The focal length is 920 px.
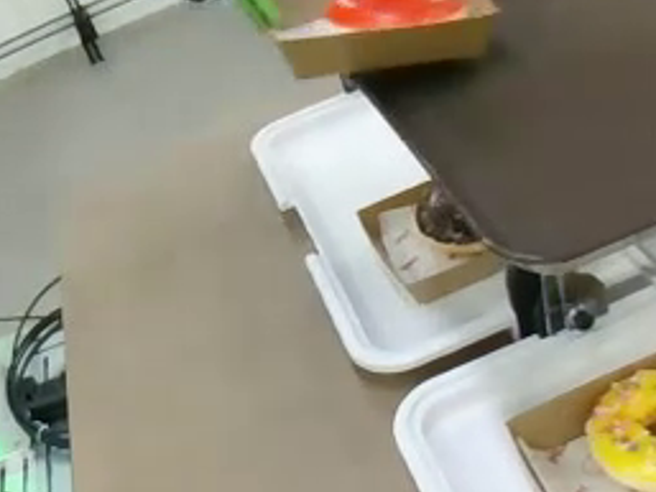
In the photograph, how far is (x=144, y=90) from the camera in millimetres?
3560

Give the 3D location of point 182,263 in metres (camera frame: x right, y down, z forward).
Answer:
(-0.148, 0.018, 0.938)

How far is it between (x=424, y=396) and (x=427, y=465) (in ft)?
0.20

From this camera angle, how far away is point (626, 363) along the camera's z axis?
63.6cm

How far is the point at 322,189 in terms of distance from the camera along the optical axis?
3.135 feet

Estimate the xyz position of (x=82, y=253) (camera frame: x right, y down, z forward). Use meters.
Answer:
(-0.273, 0.007, 1.013)

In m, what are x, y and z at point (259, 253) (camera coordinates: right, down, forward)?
(-0.067, 0.007, 0.909)

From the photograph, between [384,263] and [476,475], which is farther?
[384,263]

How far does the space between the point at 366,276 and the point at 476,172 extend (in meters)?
0.31

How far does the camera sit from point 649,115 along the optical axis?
0.52m

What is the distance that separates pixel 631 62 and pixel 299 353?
1.195 feet

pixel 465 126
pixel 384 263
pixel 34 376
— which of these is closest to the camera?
pixel 465 126

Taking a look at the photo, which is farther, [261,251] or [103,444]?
[261,251]

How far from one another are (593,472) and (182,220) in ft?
1.88

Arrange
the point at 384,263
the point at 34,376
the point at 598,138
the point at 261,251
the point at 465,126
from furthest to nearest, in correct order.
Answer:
the point at 34,376 → the point at 261,251 → the point at 384,263 → the point at 465,126 → the point at 598,138

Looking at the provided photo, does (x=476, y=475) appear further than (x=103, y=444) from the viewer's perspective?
No

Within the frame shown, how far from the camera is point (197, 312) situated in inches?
33.88

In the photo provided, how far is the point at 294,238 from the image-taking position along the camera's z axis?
910 mm

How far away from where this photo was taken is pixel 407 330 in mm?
741

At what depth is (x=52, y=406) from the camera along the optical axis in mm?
1005

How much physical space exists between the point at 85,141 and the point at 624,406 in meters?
3.02

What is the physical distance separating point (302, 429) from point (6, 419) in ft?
1.57

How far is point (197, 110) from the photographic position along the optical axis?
323.9cm
